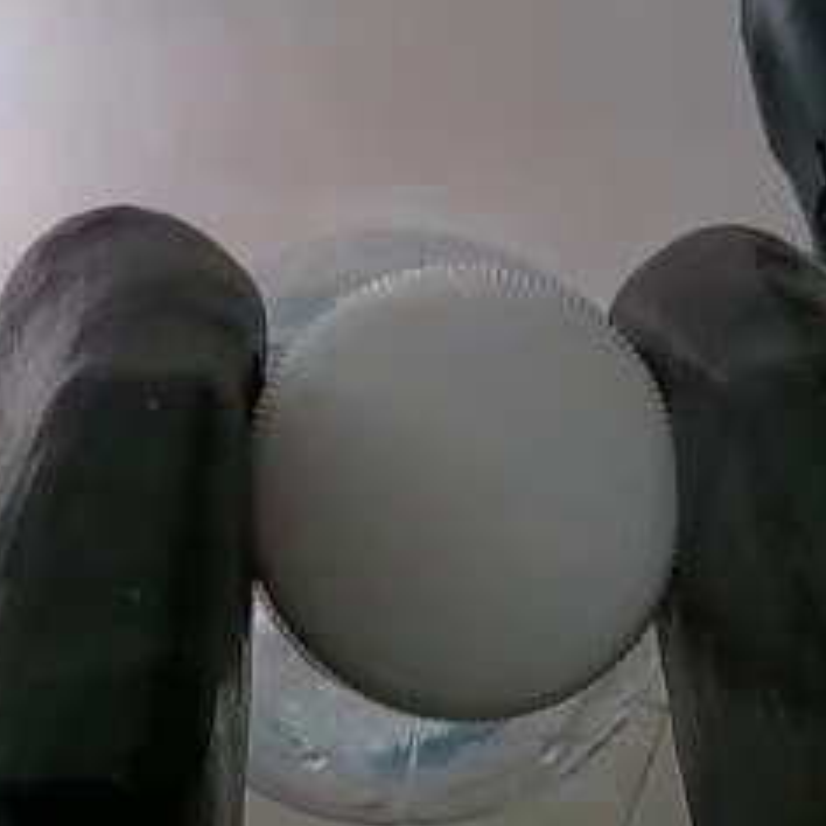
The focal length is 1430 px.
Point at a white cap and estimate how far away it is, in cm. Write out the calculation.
Pixel: (463, 523)
Edge pixels: (465, 264), (465, 719)
Apparent size = 719 - 264 = 455 px
Physical size ≈ 2.7 cm
Depth = focal length · physical size / apparent size = 1430 · 2.7 / 455 = 8.5 cm
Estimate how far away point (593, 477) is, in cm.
8.3
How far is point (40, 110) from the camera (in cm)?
65.6
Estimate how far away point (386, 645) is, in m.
0.08
